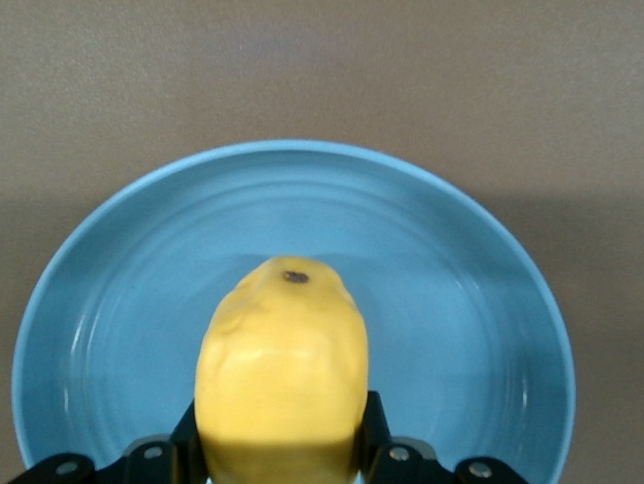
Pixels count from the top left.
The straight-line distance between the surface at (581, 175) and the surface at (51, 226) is 19.7cm.
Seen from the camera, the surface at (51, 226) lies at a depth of 16.7cm.
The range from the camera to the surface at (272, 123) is 15.9cm.
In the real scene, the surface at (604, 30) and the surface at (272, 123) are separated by 11.7cm, point to point.
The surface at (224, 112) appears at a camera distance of 15.8cm.
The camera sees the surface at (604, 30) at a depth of 15.3cm.
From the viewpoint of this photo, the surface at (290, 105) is 15.8cm away.
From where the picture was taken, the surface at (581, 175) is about 16.2cm away.
